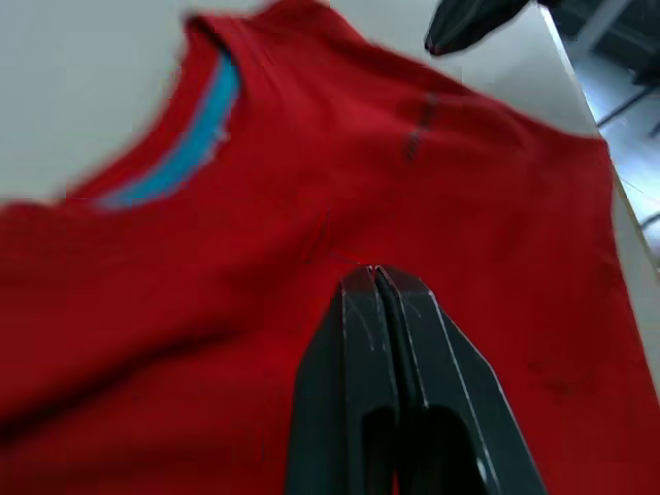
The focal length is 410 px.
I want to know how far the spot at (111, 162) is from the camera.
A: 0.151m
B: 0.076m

A: 0.151m

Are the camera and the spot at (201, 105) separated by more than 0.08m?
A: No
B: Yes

B: Yes

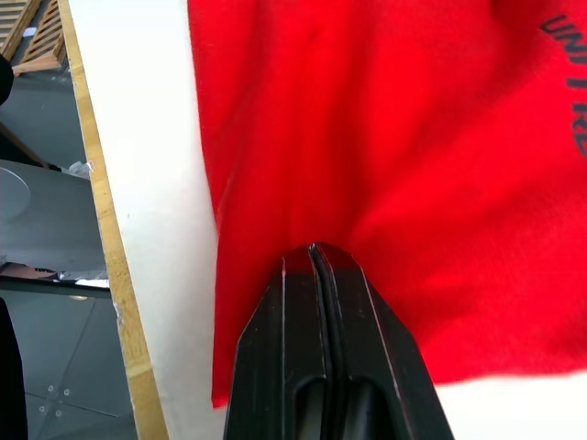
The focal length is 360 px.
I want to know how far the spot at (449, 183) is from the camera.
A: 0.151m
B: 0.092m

B: 0.092m

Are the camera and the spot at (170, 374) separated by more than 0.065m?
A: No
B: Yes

B: Yes

